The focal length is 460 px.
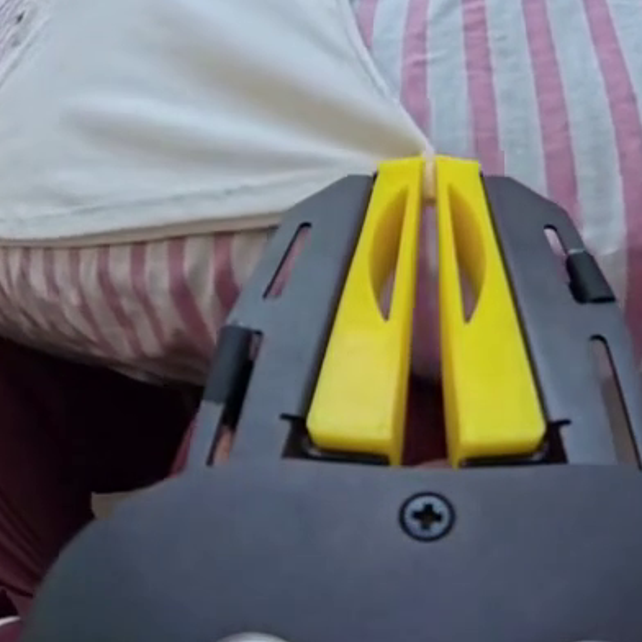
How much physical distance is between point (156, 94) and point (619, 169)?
0.385m

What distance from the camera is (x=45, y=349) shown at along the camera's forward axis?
618 millimetres

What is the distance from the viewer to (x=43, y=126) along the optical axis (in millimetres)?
458

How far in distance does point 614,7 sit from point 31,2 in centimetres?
92.2

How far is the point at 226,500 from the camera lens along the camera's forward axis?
6.0 cm

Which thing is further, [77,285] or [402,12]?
[77,285]

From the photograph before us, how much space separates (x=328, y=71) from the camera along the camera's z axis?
0.291m

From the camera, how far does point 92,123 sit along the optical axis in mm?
410

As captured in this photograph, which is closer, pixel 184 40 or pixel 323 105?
pixel 323 105

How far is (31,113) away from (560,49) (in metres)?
0.584

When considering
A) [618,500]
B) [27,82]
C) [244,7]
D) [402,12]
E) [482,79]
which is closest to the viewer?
[618,500]

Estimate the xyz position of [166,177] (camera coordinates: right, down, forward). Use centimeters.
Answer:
(-12.4, -10.3, 34.3)

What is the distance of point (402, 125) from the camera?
0.256m

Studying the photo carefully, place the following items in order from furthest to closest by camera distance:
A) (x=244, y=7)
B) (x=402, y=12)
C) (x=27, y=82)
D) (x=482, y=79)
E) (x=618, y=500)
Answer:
(x=27, y=82), (x=244, y=7), (x=402, y=12), (x=482, y=79), (x=618, y=500)

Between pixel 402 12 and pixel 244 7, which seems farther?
pixel 244 7

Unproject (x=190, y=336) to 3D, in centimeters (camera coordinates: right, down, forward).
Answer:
(-10.1, 1.5, 36.4)

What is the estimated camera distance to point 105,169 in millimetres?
380

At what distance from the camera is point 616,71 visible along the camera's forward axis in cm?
20.8

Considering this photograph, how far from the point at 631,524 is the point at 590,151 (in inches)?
9.40

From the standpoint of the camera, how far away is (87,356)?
585mm

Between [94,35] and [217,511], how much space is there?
1.989 ft

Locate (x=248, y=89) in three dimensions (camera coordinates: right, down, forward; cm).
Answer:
(-6.3, -17.3, 32.7)

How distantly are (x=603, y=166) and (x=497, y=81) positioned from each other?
9.0 centimetres
